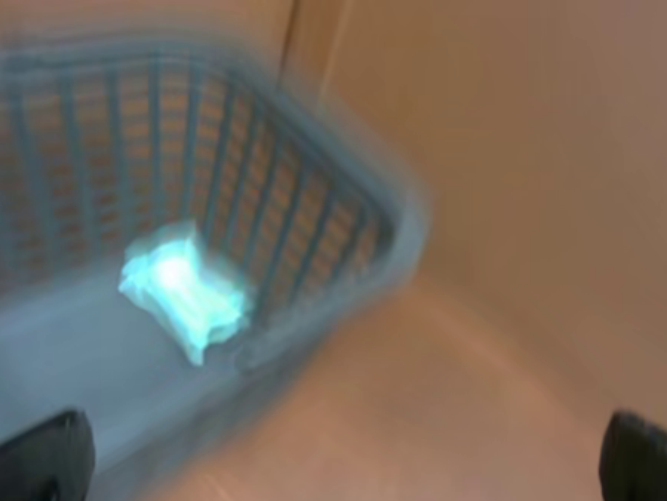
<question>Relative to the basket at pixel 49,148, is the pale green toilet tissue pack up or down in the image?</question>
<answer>down</answer>
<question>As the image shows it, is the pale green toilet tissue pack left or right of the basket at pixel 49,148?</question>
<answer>right</answer>
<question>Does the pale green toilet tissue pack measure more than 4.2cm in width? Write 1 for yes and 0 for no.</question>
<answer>1</answer>
